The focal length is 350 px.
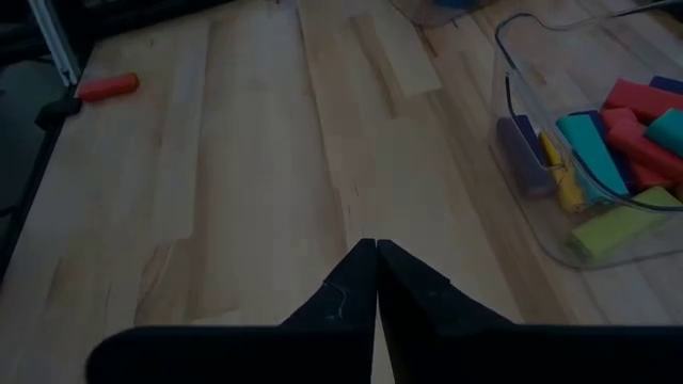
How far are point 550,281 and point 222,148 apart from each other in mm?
328

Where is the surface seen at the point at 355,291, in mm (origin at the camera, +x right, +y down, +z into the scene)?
(2, 20, 70)

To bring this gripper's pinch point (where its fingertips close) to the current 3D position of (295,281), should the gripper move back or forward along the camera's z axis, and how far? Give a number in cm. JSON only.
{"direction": "forward", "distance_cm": 17.1}

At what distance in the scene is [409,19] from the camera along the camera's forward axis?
441mm

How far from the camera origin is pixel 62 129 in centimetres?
44.6

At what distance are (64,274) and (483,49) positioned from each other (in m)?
0.487

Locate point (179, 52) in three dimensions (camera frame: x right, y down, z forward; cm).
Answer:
(-24.0, -20.5, 49.6)

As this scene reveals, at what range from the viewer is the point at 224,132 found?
38.8 centimetres

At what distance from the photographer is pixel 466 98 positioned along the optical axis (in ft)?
1.154

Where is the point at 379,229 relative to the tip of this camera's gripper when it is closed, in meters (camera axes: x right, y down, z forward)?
(0.017, 0.011, 0.182)

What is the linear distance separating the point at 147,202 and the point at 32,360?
6.15 inches

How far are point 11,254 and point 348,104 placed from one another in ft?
1.244

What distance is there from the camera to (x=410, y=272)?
0.080 m

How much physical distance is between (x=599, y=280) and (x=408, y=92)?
0.241 metres

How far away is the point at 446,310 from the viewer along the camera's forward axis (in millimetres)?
62

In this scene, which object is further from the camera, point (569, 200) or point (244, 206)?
point (244, 206)

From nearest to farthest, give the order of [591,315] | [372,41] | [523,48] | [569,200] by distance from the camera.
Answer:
1. [591,315]
2. [569,200]
3. [523,48]
4. [372,41]

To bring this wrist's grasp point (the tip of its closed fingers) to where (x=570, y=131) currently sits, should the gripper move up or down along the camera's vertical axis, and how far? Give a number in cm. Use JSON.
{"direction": "up", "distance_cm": 6.8}

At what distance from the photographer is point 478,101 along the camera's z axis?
0.345 metres

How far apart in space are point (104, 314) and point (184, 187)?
13.2 centimetres

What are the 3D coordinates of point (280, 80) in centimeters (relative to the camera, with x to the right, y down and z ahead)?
(-8.0, -13.9, 42.0)

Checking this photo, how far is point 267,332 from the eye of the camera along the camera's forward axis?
0.035m

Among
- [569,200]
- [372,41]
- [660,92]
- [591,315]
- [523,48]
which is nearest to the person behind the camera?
[591,315]

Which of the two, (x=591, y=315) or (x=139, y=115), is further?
(x=139, y=115)

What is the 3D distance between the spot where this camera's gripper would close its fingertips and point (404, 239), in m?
0.178

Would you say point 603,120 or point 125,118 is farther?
point 125,118

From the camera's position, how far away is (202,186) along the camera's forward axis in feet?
1.154
